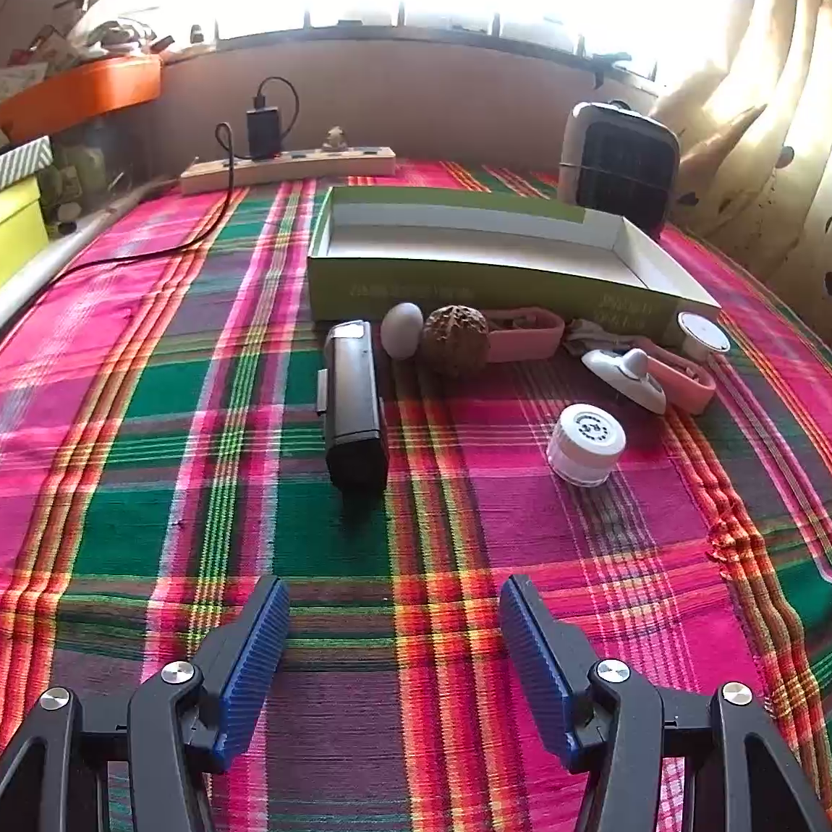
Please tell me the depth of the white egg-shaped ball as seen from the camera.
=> 7.1 inches.
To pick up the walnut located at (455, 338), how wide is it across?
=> 1.1 inches.
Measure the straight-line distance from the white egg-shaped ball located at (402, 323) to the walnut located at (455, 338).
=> 1.0 inches.
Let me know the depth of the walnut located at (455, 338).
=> 6.7 inches.
